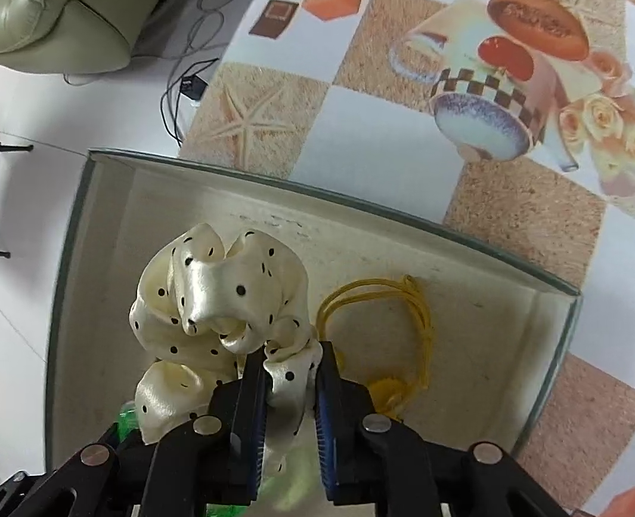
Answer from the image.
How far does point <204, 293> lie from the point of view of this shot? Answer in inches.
Around 3.7 in
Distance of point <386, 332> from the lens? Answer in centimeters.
Around 13.7 cm
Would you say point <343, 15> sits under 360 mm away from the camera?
Yes
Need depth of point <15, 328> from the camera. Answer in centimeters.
Around 106.7 cm
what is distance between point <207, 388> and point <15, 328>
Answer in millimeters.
Around 1511 mm
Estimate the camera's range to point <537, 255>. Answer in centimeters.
Around 12.6 cm
